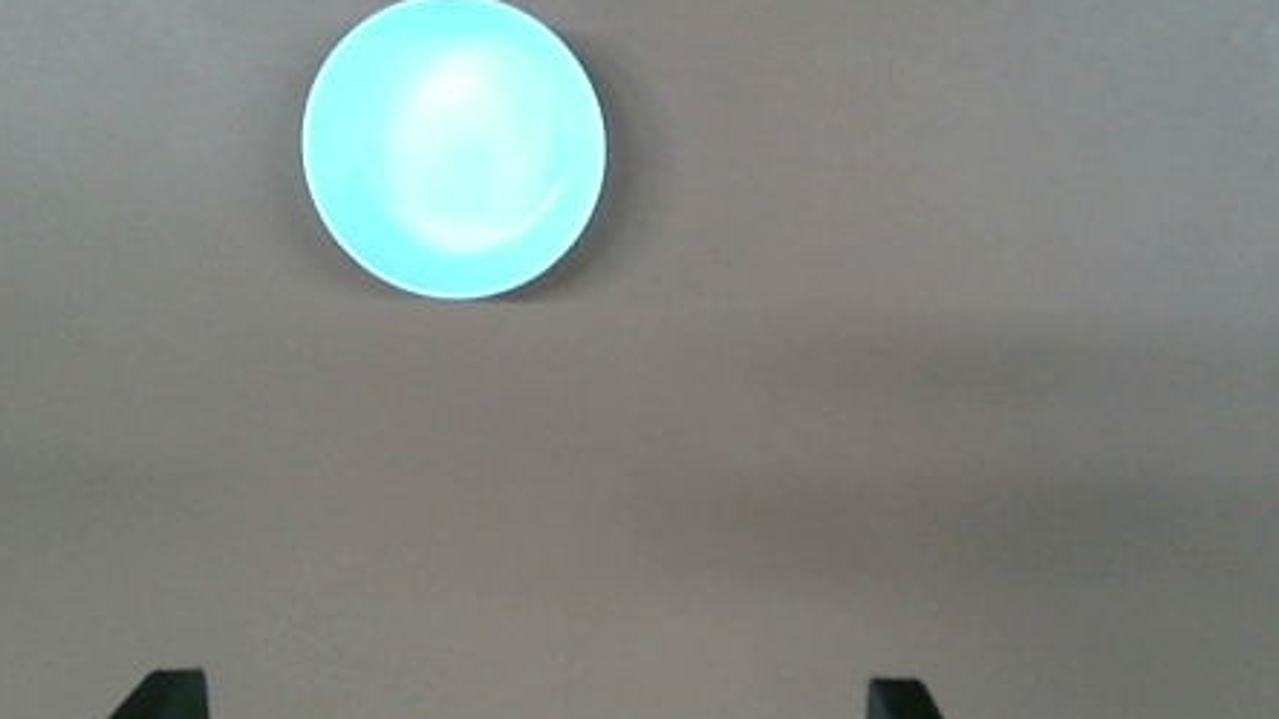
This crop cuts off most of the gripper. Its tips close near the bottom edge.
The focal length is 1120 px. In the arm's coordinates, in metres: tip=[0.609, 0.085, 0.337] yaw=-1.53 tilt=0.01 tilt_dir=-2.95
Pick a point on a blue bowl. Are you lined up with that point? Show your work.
Blue bowl: pixel (454, 142)
Where the gripper would land: (589, 340)
Error right in the image ≈ -0.055 m
Error up in the image ≈ 0.087 m
Image right, in the arm's axes = (cos(yaw), sin(yaw)) = (cos(-1.53), sin(-1.53)) = (0.041, -0.999)
Image up, in the arm's axes = (-sin(yaw), cos(yaw)) = (0.999, 0.041)
Move = error right * image right + error up * image up = -0.055 * (0.041, -0.999) + 0.087 * (0.999, 0.041) = (0.085, 0.059) m
Target = tip + move = (0.609, 0.085) + (0.085, 0.059) = (0.694, 0.144) m
Distance to move = sqrt(0.085^2 + 0.059^2) = 0.103 m
Lined up (within 0.02 m)? 0.103 >= 0.02, so no
